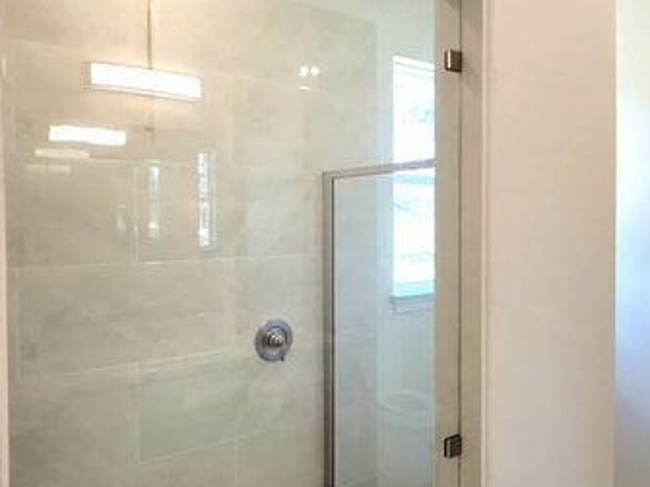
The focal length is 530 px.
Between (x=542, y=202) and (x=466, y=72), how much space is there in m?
0.38

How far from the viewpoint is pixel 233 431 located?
1.84 m

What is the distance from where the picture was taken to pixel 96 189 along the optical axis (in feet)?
5.05

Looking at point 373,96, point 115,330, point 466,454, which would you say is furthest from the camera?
point 373,96

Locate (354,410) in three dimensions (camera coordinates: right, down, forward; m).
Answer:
(0.11, 0.64, 2.04)

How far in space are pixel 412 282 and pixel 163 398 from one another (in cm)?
88

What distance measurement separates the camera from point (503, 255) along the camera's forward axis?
1.26 metres

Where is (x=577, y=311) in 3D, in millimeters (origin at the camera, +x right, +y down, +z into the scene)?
(682, 182, 1433)

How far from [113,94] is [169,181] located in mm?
301

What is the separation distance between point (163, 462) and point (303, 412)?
51 cm

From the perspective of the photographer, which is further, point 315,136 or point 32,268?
point 315,136

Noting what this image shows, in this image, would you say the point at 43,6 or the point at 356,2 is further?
the point at 356,2

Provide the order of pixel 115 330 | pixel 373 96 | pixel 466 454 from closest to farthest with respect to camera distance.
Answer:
1. pixel 466 454
2. pixel 115 330
3. pixel 373 96

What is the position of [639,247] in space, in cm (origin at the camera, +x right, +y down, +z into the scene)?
(139, 1, 234)

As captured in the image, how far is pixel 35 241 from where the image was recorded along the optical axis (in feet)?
4.73

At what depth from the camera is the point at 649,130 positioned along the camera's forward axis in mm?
2287

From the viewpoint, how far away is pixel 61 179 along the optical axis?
1.48 m

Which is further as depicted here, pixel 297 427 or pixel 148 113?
pixel 297 427

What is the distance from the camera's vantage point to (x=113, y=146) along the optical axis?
1.56m

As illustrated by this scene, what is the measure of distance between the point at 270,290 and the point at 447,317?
2.41 feet

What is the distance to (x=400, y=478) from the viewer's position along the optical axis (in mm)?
1761

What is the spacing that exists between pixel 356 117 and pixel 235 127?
1.48ft

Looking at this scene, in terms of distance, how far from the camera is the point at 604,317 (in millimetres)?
1510
